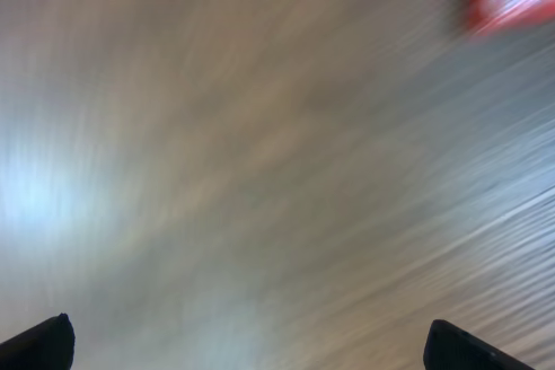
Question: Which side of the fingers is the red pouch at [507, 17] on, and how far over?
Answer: 15.0 centimeters right

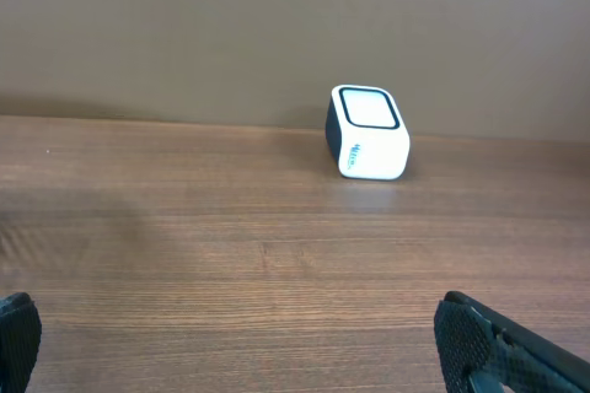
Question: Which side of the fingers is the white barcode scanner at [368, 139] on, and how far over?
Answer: 15.8 centimeters right

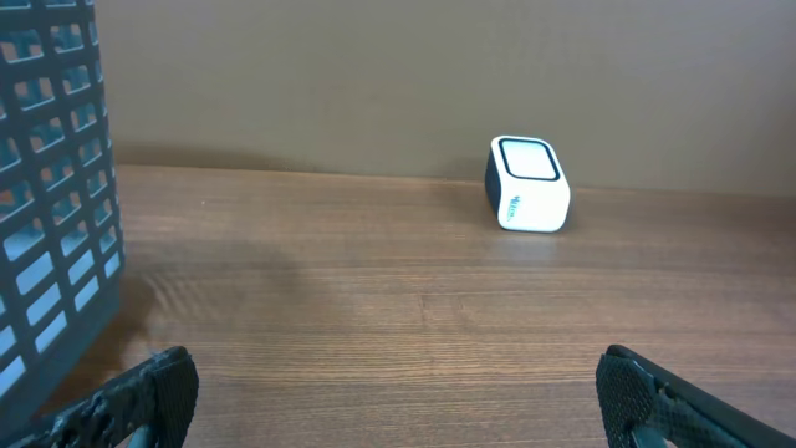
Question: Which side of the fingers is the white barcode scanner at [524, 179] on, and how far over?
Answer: 15.5 centimeters right

